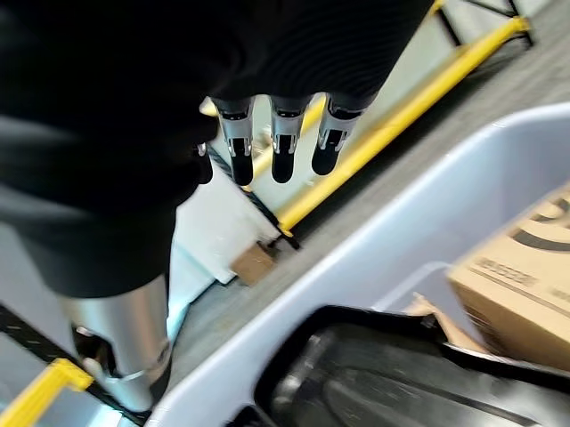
From where the picture was taken, the surface at 401,382 is about 9 inches away.
The estimated depth of the surface at 333,368 from the camera is 12 inches.
Comparing the surface at 356,356 with the surface at 318,76, the object at greater depth is the surface at 356,356.
The actual distance between the surface at 542,233 and the surface at 359,396 is close to 8 inches.
Measured point to point, the surface at 401,382 and the surface at 356,356 are 2 inches apart.
In this photo, of the surface at 263,86 and the surface at 542,233, the more distant one is the surface at 542,233.
Measured in 3D, the distance from the surface at 318,76 to the surface at 333,368 is 12 inches.
